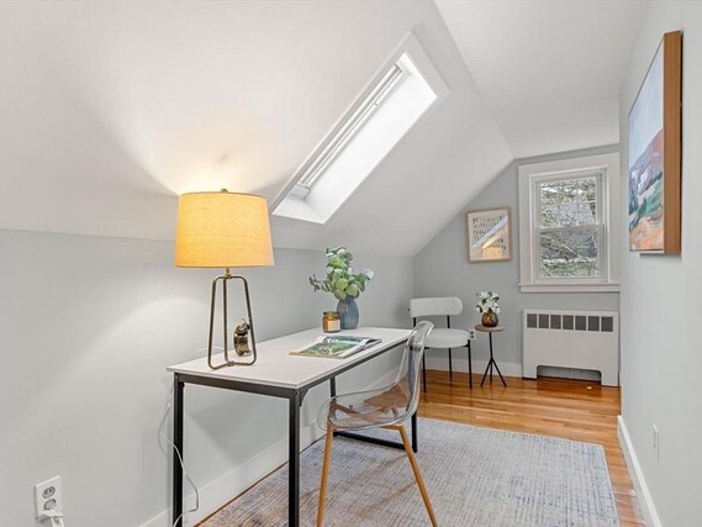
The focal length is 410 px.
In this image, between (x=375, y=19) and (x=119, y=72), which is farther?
(x=375, y=19)

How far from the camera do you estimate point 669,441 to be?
53.5 inches

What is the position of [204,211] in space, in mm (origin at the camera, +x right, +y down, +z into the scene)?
(-491, -174, 1393)

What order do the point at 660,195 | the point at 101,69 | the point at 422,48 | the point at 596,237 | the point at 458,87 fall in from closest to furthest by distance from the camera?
the point at 101,69
the point at 660,195
the point at 422,48
the point at 458,87
the point at 596,237

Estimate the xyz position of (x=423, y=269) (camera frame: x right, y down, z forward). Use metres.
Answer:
(0.78, 0.07, 4.34)

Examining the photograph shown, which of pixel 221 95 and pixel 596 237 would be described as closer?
pixel 221 95

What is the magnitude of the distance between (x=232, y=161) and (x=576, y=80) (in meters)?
1.98

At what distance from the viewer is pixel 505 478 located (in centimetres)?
206

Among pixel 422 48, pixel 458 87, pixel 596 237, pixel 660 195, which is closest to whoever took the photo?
pixel 660 195

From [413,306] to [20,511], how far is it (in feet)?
10.1

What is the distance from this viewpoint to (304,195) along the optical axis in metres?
2.53

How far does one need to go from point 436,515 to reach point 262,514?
2.47ft

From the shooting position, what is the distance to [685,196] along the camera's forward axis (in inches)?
45.2

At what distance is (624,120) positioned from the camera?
2.21 meters

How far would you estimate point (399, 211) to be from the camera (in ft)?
10.4

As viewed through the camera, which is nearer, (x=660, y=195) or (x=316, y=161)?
(x=660, y=195)

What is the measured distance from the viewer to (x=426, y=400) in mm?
3276

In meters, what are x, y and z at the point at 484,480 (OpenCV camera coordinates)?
(0.67, 1.08, 2.04)

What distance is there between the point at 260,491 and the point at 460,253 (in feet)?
9.57

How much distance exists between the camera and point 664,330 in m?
1.41

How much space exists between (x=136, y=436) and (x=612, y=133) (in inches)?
145

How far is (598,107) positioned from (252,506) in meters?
3.07

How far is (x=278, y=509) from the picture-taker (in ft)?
6.02
